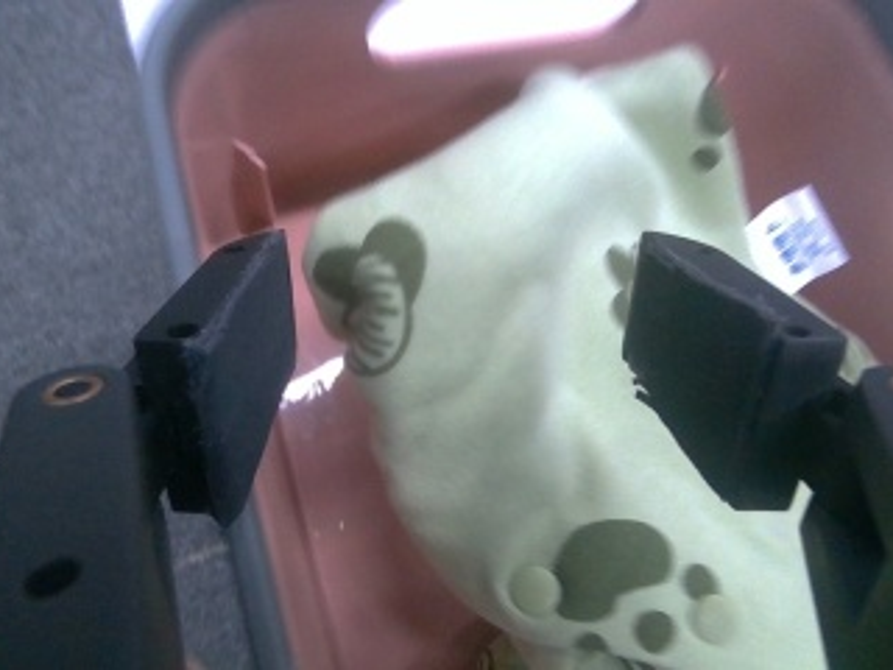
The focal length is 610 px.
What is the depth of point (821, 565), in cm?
7.0
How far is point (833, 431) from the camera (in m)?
0.076
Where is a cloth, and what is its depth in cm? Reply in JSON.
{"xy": [486, 462], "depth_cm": 10.7}
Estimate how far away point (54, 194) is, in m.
0.845
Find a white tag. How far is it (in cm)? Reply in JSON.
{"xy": [799, 238], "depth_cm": 19.7}
